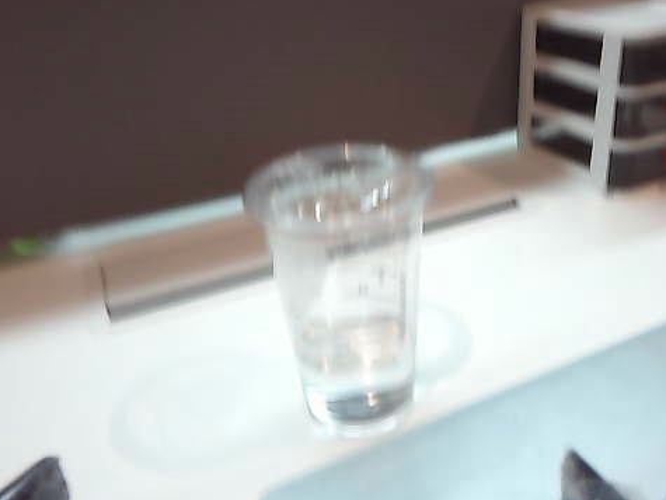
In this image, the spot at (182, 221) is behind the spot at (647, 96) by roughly 9 cm.
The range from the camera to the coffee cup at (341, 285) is 30 cm.
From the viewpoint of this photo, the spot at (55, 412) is 40 cm away.
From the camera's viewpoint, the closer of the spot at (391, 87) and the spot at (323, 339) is the spot at (323, 339).
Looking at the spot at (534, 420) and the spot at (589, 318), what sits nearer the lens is the spot at (534, 420).
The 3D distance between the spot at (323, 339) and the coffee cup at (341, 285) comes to 4 cm.
